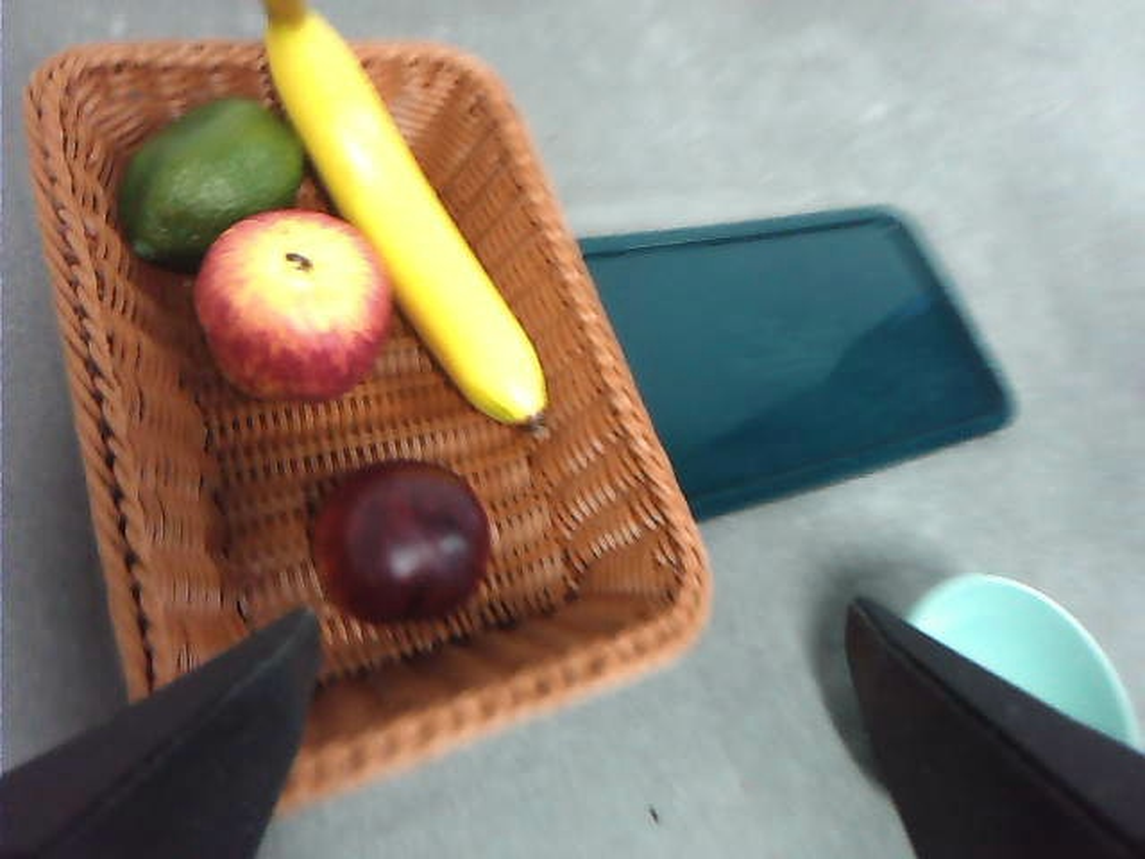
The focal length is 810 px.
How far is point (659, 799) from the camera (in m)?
0.33
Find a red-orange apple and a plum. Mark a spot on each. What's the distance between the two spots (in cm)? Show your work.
Red-orange apple: at (290, 301), depth ≈ 28.6 cm
Plum: at (398, 539), depth ≈ 27.2 cm
Gap in the image plane ≈ 9.1 cm
Depth gap = 28.6 - 27.2 = 1.4 cm
Straight-line distance = √(gap in the image plane² + depth gap²) = √(9.1² + 1.4²) = 9.2 cm
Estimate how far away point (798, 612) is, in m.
0.39
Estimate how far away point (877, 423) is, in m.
0.45
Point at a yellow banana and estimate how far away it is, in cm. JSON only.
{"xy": [403, 215], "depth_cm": 34.2}
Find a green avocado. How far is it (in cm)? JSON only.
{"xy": [212, 174], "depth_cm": 31.3}
